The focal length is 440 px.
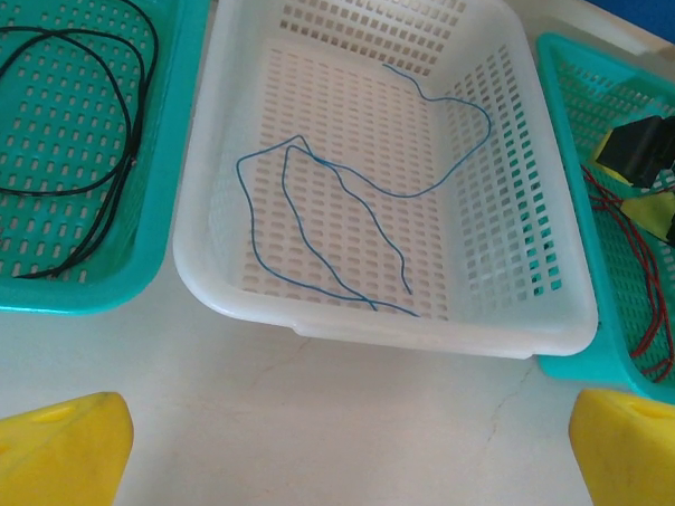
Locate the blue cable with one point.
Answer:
(303,149)

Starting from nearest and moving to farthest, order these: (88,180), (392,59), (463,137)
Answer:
(88,180)
(463,137)
(392,59)

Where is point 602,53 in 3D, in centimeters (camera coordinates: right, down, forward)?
(27.6, -20.8, 44.7)

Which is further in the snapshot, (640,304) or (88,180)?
(640,304)

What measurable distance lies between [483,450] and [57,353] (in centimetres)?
29.7

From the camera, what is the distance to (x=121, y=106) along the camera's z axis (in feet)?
1.04

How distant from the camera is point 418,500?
0.30m

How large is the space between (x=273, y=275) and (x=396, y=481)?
166 millimetres

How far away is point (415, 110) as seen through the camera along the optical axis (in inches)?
17.95

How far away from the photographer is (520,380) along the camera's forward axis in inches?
14.42

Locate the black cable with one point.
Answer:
[129,156]

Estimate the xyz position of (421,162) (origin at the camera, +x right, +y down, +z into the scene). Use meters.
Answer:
(0.082, -0.088, 0.426)

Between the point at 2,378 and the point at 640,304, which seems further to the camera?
the point at 640,304

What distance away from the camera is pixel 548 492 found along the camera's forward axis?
0.33m

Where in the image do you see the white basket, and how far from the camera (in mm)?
(376,332), 220 mm

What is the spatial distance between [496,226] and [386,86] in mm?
196

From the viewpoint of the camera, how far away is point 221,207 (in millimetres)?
314

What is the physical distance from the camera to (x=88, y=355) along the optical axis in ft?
0.87

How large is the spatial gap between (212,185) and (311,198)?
5.43 inches

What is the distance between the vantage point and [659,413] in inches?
3.04
